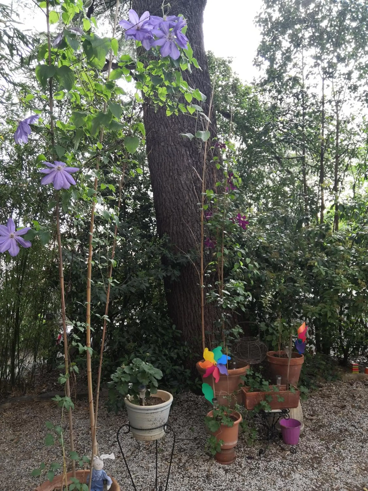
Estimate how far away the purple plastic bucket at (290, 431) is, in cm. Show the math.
Edges: (290, 418), (290, 444)
Actual size ≈ 15.9 cm
Size in the image = 444 − 418 = 26 px
Focal length ≈ 370 px
Distance from the camera = focal length × actual size ÷ size in the image = 370 × 15.9 ÷ 26 = 226.3 cm
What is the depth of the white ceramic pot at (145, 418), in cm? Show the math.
Edges: (157, 389), (157, 439)
Actual size ≈ 26.4 cm
Size in the image = 439 − 389 = 50 px
Distance from the camera = focal length × actual size ÷ size in the image = 370 × 26.4 ÷ 50 = 195.4 cm
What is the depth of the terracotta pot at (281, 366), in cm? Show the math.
Edges: (266, 361), (304, 361)
Actual size ≈ 26.2 cm
Size in the image = 304 − 266 = 38 px
Distance from the camera = focal length × actual size ÷ size in the image = 370 × 26.2 ÷ 38 = 255.1 cm
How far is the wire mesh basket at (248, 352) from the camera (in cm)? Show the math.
Edges: (233, 351), (267, 351)
Actual size ≈ 23.4 cm
Size in the image = 267 − 233 = 34 px
Distance from the camera = focal length × actual size ÷ size in the image = 370 × 23.4 ÷ 34 = 254.6 cm
